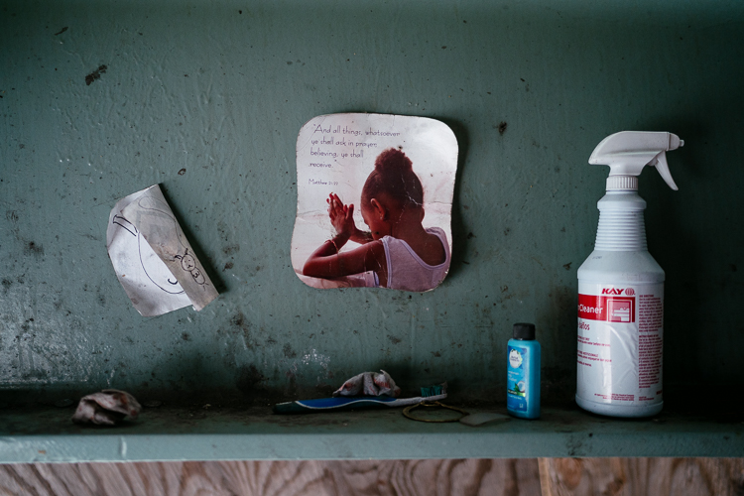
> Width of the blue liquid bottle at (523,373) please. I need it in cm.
3.2 centimeters
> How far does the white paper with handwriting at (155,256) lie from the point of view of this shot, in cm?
59.4 centimeters.
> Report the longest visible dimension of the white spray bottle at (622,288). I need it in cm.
Looks like 28.2 centimeters.
